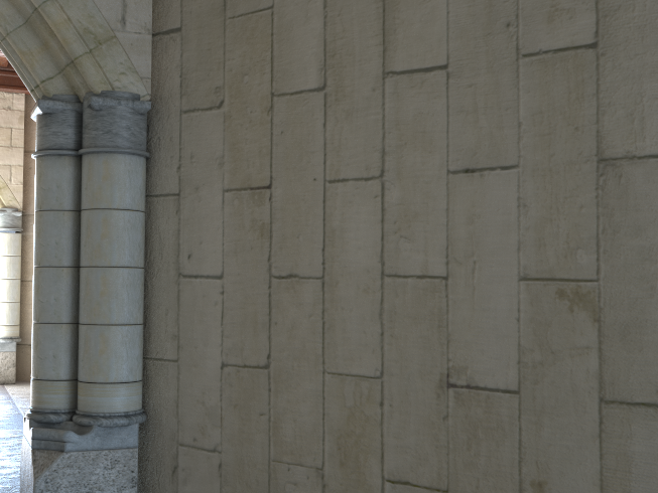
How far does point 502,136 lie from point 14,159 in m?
7.24

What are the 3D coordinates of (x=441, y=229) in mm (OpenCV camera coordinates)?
(363, -53, 2883)

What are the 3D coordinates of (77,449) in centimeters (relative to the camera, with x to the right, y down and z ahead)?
(-99, 80, 347)

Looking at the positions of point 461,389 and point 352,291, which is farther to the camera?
point 352,291

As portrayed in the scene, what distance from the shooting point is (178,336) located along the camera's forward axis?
3.61 metres

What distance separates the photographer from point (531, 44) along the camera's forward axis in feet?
8.93

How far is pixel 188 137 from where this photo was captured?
3624mm

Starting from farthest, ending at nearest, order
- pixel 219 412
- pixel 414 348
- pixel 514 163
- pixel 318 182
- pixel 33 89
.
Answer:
1. pixel 33 89
2. pixel 219 412
3. pixel 318 182
4. pixel 414 348
5. pixel 514 163

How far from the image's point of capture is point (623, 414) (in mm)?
2499

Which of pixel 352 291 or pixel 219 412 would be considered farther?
pixel 219 412

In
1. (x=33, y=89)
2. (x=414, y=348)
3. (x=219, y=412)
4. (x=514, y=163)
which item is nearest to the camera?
(x=514, y=163)

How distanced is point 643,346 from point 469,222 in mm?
654

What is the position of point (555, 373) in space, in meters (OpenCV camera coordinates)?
(0.67, 0.37, 2.63)

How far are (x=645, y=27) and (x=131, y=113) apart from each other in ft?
6.60

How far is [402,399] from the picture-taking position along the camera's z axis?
2943 mm

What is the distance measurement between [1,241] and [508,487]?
7.29 m

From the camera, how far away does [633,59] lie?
8.31 feet

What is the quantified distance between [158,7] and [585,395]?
2.38m

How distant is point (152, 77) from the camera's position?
3778mm

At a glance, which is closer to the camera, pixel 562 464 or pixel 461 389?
pixel 562 464

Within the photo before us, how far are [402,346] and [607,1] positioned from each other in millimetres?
1230

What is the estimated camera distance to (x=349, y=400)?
3.08 m

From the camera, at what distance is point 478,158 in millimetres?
2815
